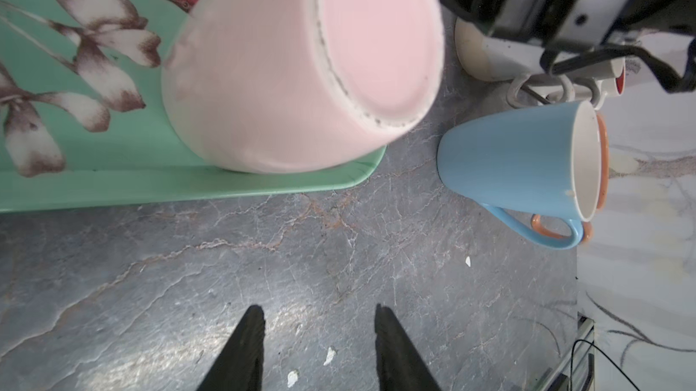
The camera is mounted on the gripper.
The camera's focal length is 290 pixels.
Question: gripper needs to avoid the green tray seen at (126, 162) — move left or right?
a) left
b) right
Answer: b

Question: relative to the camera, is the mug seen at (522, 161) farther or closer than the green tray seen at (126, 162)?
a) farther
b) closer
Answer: a

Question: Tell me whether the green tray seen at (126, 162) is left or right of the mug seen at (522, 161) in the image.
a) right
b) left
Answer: b

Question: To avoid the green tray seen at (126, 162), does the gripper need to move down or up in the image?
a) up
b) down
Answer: b

